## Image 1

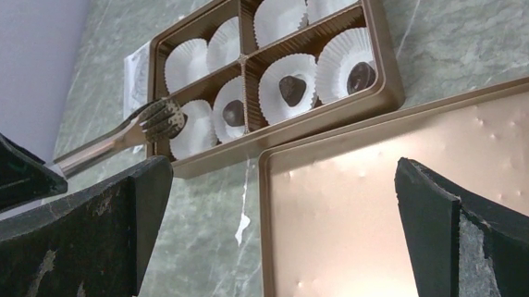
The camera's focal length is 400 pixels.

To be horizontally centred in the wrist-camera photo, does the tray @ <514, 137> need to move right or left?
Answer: Left
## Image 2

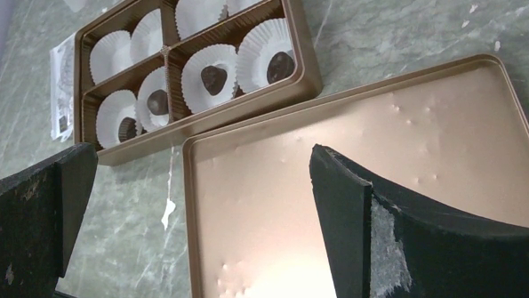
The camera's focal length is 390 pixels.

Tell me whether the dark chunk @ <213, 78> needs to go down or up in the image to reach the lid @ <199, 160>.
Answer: Down
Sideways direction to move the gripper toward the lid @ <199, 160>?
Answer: Left
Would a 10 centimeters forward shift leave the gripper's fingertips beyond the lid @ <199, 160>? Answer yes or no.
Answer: No
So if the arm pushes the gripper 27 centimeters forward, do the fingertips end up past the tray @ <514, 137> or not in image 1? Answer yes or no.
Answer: Yes
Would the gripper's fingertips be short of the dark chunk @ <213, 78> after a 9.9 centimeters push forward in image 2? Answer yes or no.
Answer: Yes
